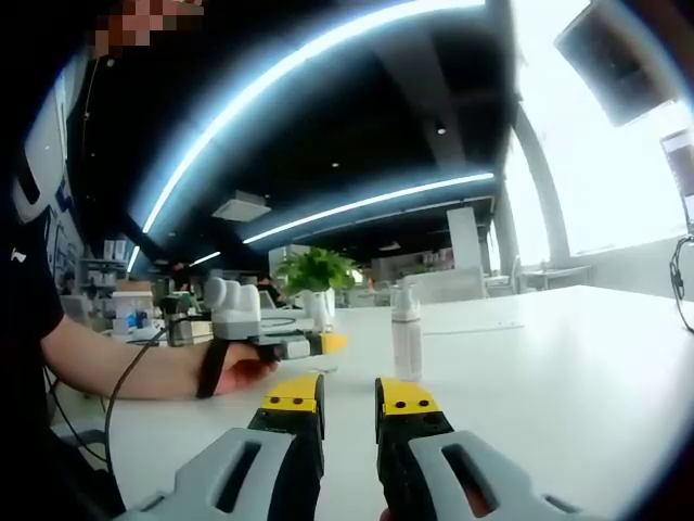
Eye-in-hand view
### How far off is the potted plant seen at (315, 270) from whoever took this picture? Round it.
93 cm.

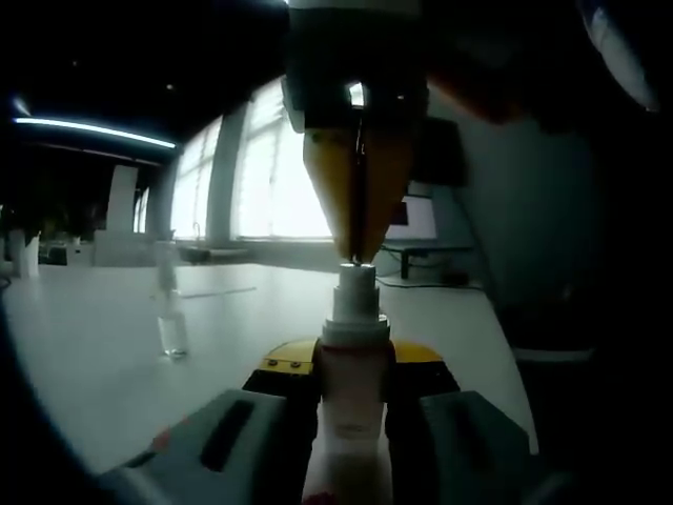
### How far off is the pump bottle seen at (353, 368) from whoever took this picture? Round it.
8 cm.

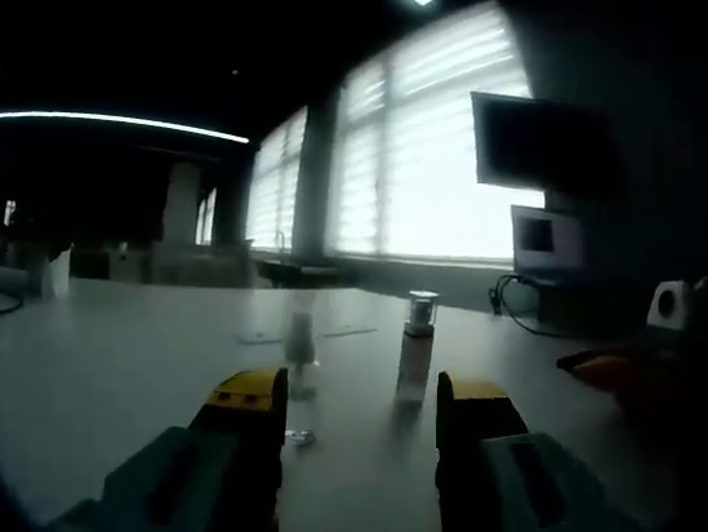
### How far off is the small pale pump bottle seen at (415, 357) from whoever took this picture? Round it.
26 cm.

